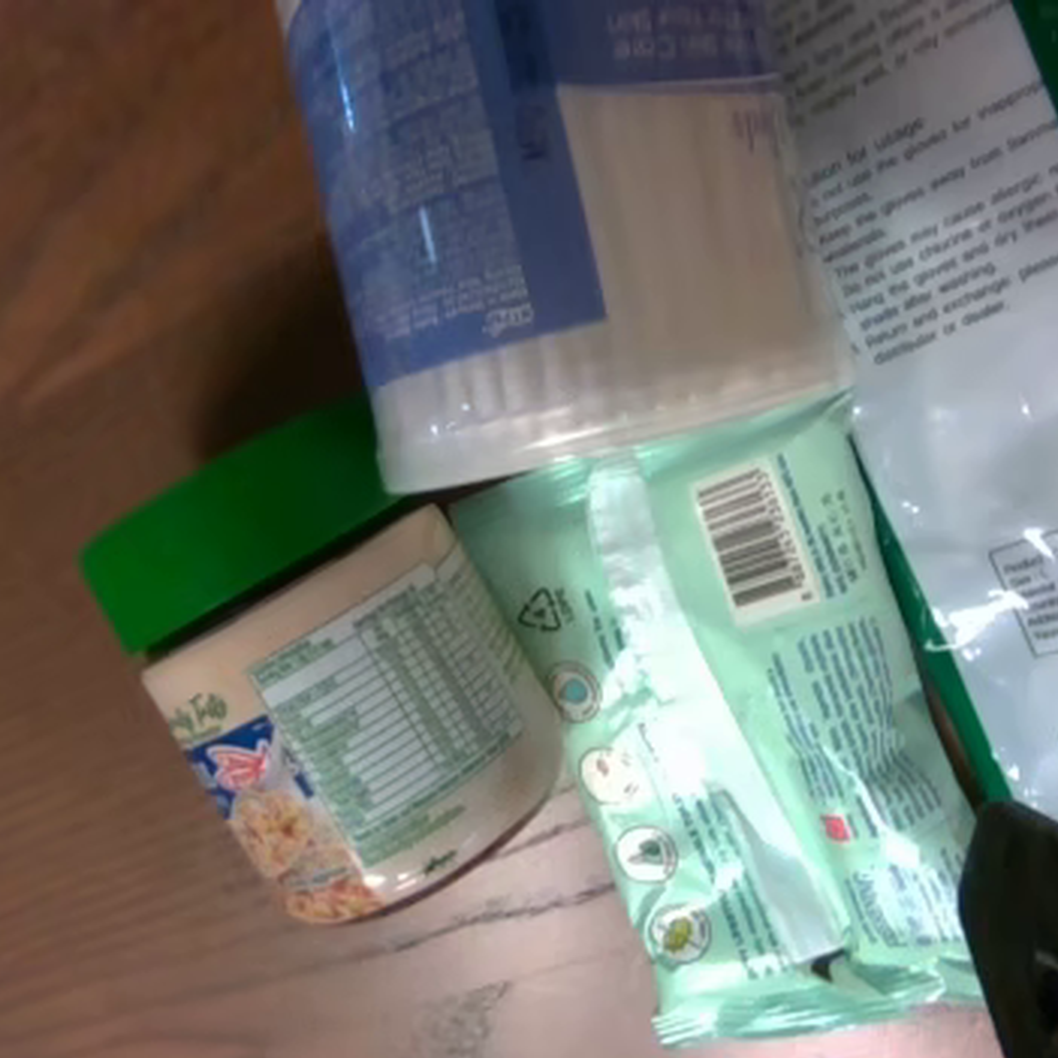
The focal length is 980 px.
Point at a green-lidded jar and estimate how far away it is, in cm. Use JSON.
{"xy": [314, 634], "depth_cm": 16.4}
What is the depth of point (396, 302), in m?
0.142
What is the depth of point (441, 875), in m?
0.167
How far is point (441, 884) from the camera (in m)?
0.168
